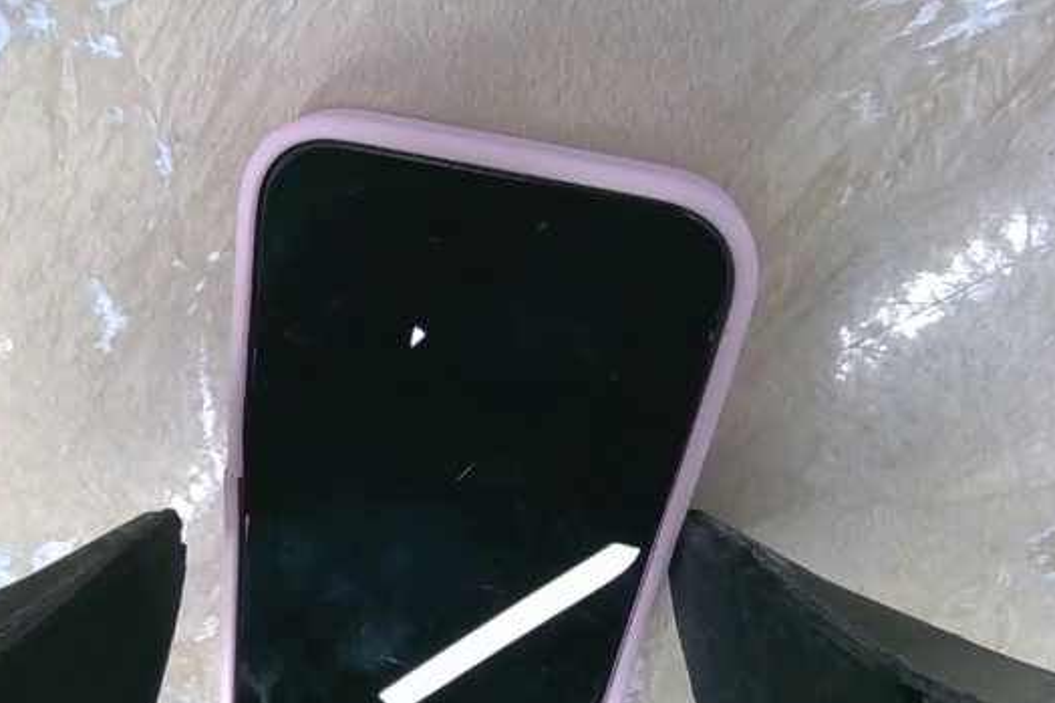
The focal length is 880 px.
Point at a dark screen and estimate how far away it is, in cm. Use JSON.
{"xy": [474, 496], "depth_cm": 14.4}
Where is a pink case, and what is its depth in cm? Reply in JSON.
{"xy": [488, 150], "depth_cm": 12.3}
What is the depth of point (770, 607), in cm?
10.4
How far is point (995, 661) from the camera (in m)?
0.09
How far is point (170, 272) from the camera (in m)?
0.15
